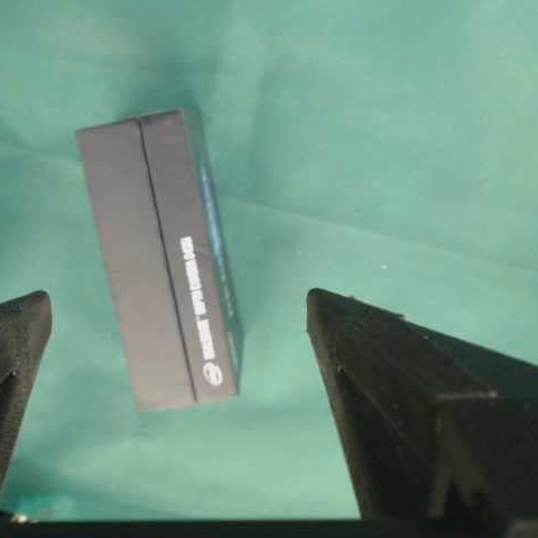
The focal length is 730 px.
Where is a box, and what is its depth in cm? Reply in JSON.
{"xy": [147, 174], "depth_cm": 33.6}
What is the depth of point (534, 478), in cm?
7.8
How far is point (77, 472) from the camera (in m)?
0.47
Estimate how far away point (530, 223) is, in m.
0.41
